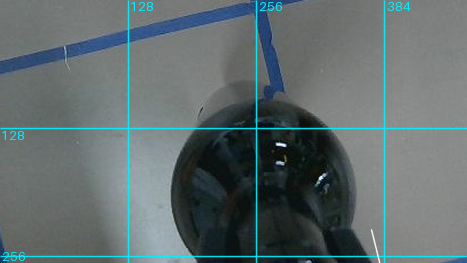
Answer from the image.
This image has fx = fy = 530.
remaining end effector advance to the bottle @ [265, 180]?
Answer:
0.8 in
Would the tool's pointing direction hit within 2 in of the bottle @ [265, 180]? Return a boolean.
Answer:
True
